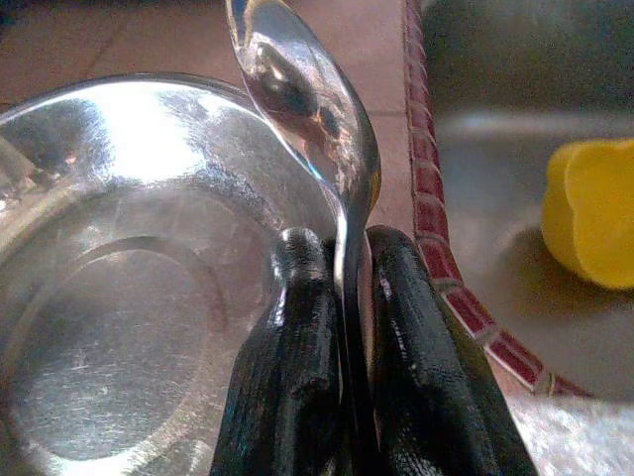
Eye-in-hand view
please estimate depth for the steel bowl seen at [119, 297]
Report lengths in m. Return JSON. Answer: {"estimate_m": 0.150}
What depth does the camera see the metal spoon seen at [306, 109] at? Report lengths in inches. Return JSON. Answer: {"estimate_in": 4.1}
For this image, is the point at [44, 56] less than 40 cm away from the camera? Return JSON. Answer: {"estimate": true}
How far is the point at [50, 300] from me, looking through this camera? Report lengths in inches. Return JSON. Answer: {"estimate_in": 6.0}
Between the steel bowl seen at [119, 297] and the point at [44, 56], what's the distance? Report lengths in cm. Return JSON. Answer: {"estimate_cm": 17.9}
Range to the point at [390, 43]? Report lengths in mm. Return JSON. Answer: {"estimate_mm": 223}
